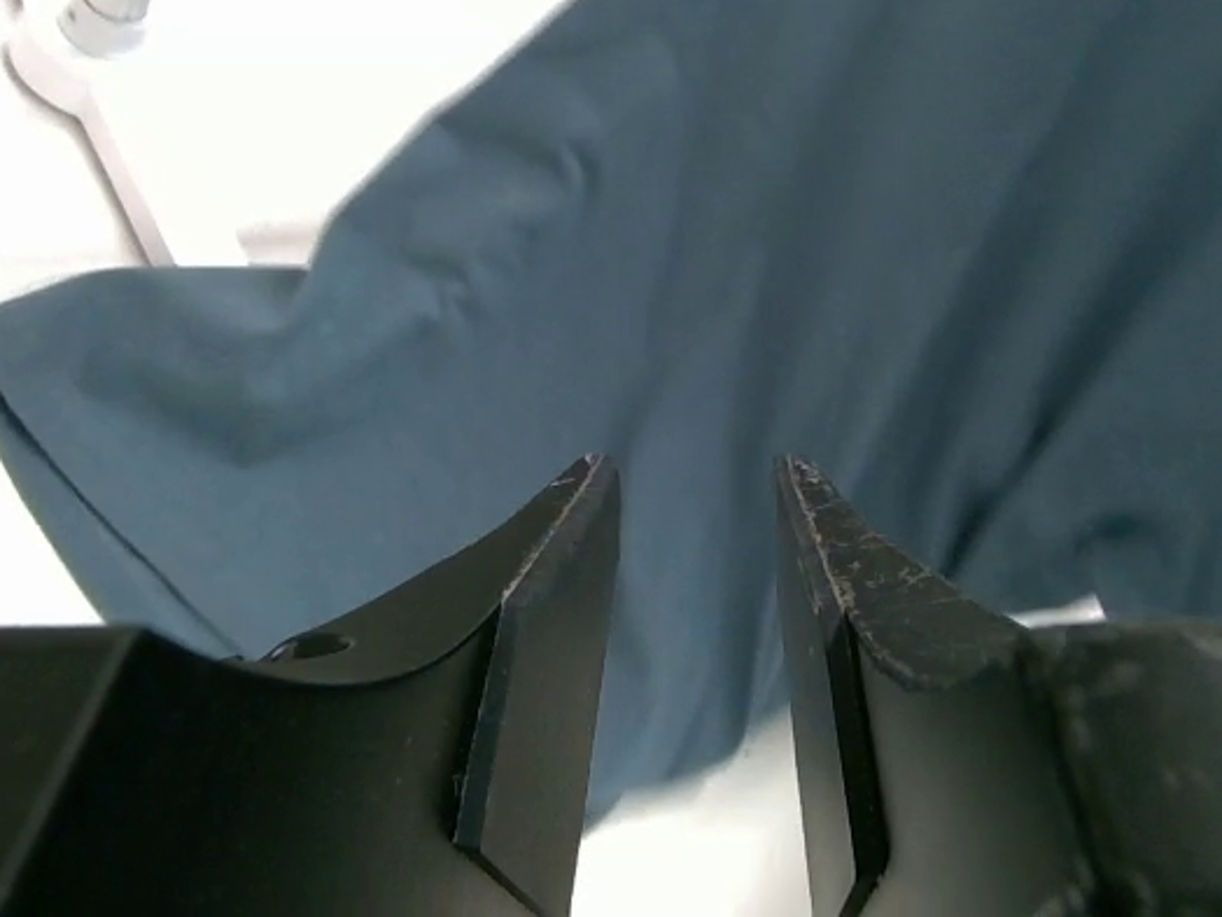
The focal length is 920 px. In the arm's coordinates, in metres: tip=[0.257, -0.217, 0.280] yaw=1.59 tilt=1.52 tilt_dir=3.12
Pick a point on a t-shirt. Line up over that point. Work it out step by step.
T-shirt: pixel (987, 157)
Spot straight below the gripper: (249, 765)
Offset right in the picture ≈ 0.140 m
Offset up in the picture ≈ 0.184 m
Picture right, in the arm's axes = (cos(yaw), sin(yaw)) = (cos(1.59), sin(1.59)) = (-0.019, 1.000)
Picture up, in the arm's axes = (-sin(yaw), cos(yaw)) = (-1.000, -0.019)
Move = offset right · picture right + offset up · picture up = 0.140 · (-0.019, 1.000) + 0.184 · (-1.000, -0.019) = (-0.187, 0.137) m
New position = tip + move = (0.257, -0.217) + (-0.187, 0.137) = (0.070, -0.080) m
Distance to move = √((-0.187)² + 0.137²) = 0.232 m
Lined up to begin with (within 0.02 m)? 0.232 ≥ 0.02, so no
